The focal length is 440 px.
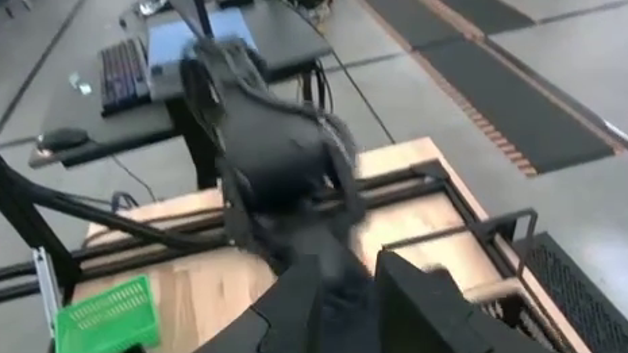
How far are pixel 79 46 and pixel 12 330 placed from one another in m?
3.46

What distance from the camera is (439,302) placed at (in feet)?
0.25

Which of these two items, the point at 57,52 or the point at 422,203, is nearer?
the point at 422,203

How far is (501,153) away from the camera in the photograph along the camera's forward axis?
2.24 m

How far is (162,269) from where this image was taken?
812mm

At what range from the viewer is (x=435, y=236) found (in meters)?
0.78

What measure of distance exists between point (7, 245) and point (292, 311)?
8.857 ft

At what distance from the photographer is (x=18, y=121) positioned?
3.33 metres

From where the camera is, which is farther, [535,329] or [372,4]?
[372,4]

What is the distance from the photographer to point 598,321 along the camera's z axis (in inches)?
35.25

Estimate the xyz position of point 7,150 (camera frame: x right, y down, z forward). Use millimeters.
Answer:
(-2129, -178, 2999)

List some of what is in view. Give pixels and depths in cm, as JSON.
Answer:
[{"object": "keyboard", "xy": [126, 73], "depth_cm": 129.2}]

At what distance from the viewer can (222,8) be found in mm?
1433

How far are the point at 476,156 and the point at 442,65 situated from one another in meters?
1.04

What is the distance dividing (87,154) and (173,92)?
26.5 cm

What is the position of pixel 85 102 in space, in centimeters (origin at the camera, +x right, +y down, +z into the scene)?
(-64.8, -21.0, 124.0)

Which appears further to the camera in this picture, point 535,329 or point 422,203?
point 422,203

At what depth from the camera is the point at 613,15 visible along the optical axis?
3.29 metres
